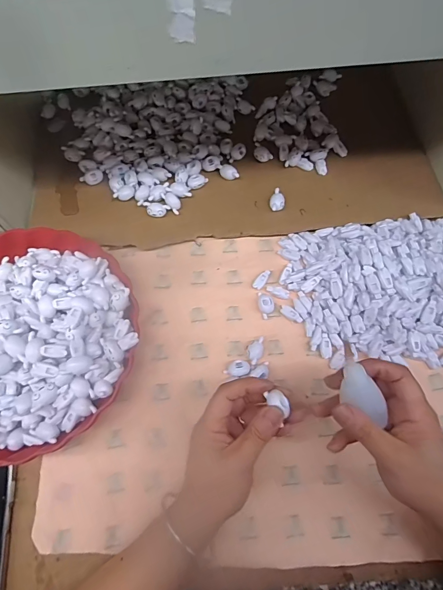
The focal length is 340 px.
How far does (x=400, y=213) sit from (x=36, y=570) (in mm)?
556

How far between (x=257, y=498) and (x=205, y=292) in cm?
22.8

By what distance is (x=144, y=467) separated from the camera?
34.9cm

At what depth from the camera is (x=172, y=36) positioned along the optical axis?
0.221m

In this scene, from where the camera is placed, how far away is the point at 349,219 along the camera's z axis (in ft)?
1.454

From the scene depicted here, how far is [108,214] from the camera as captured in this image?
445 millimetres

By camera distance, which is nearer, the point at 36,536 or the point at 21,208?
the point at 36,536

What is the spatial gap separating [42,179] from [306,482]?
1.598 feet

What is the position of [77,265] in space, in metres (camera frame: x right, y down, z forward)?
(-0.159, -0.032, 0.376)

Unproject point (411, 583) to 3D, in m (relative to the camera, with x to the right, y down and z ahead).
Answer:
(0.177, 0.268, 0.318)

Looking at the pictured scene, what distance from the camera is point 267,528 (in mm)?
333

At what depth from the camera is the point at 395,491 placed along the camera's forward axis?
0.259 meters

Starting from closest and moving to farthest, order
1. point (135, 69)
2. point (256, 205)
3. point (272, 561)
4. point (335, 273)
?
point (135, 69) → point (272, 561) → point (335, 273) → point (256, 205)

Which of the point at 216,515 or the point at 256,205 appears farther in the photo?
the point at 256,205

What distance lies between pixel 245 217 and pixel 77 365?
0.866 feet

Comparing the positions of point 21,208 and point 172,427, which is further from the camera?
point 21,208

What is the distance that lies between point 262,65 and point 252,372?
283mm

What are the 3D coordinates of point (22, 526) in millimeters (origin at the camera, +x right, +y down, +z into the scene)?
(-193, 225, 331)

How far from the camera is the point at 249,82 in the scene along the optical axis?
518mm

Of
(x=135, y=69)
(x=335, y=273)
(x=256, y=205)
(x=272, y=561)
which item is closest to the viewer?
(x=135, y=69)

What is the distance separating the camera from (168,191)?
44.1 cm

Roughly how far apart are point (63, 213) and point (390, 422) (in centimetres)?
43.7

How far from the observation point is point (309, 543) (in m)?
0.327
